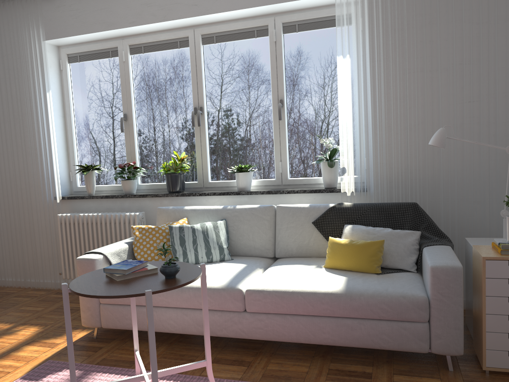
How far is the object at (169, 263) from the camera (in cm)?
206.8
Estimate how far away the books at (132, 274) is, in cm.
218.6
